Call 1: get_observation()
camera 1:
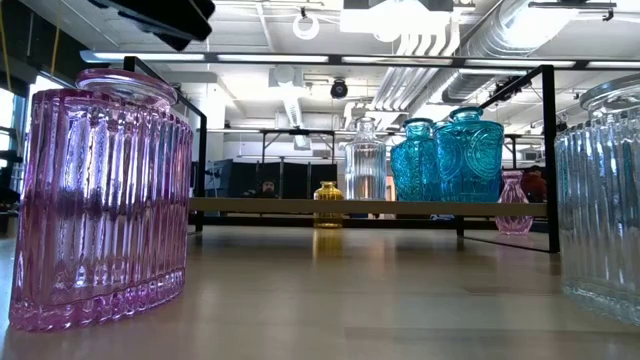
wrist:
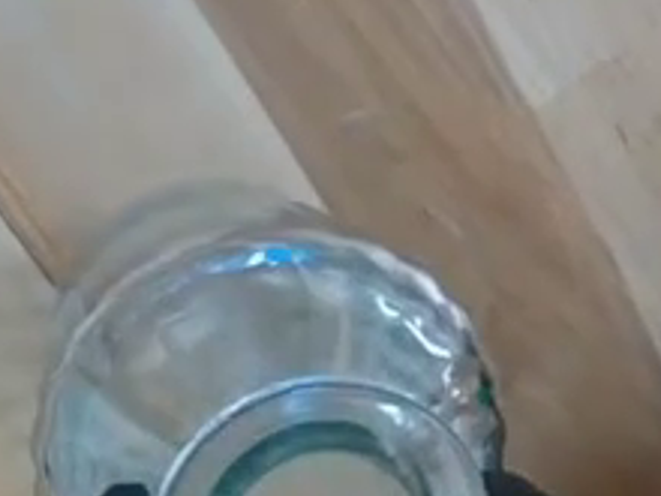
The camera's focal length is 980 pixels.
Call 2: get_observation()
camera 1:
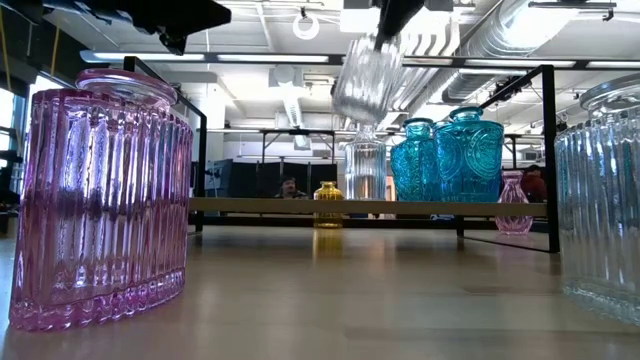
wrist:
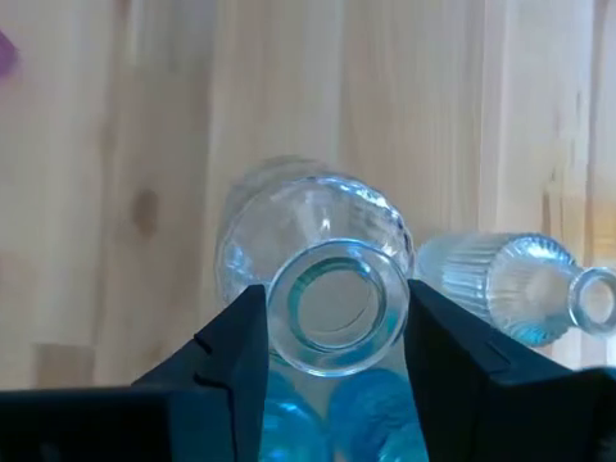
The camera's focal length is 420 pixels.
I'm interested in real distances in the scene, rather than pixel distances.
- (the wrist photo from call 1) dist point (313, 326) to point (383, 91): 0.089 metres
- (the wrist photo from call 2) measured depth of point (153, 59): 0.311 metres
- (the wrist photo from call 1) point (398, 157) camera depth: 0.196 metres
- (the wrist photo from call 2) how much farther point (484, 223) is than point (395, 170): 0.061 metres
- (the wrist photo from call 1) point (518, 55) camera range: 0.199 metres
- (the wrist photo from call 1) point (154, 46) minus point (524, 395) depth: -0.030 metres
